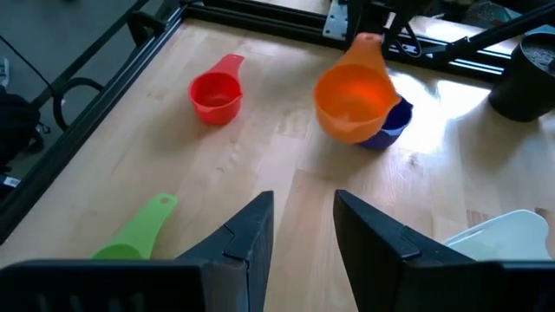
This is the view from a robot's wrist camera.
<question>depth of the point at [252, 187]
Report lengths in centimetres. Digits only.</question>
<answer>37.1</answer>
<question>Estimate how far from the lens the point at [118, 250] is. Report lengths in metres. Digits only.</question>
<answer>0.294</answer>
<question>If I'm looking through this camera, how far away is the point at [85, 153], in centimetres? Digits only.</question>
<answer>38.3</answer>
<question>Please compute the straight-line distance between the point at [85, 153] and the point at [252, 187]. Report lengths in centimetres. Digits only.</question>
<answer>23.7</answer>
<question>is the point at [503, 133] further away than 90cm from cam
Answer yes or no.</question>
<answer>No</answer>
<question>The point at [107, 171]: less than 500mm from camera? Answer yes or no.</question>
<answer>Yes</answer>
